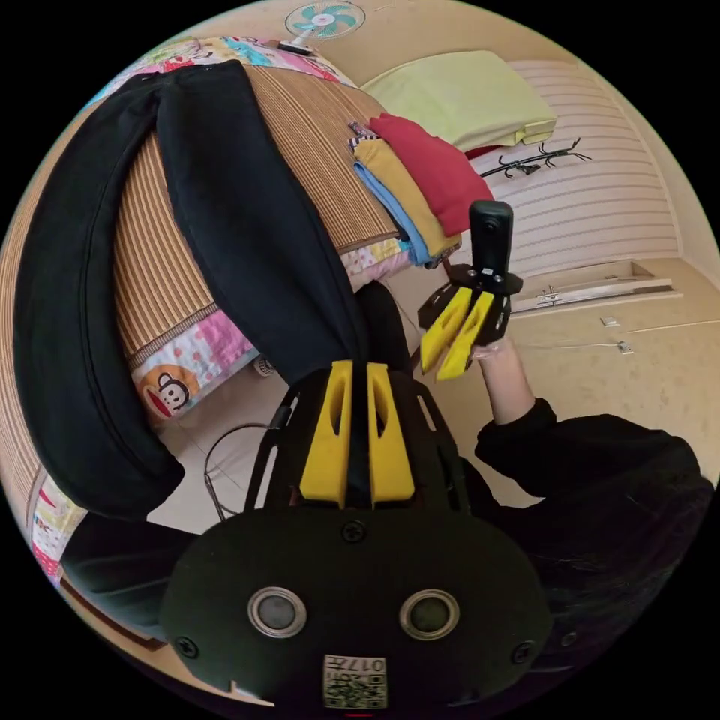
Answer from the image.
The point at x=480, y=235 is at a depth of 169 mm.
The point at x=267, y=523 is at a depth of 45 mm.
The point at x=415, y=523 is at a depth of 47 mm.
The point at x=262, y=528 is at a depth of 44 mm.
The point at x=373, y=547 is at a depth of 42 mm.
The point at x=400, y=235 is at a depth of 418 mm.
